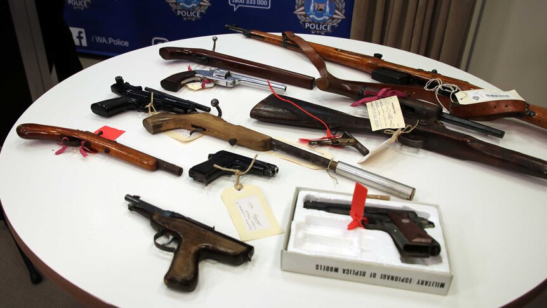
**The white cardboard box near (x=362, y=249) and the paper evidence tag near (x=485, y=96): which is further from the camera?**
paper evidence tag

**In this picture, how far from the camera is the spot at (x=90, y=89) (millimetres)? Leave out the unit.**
1400

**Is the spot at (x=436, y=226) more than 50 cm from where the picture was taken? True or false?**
True.

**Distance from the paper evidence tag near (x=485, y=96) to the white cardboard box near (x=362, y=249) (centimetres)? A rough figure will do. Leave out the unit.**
54

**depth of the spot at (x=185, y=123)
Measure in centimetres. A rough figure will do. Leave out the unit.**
125

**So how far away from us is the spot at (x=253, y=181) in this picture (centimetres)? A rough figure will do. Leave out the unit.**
112

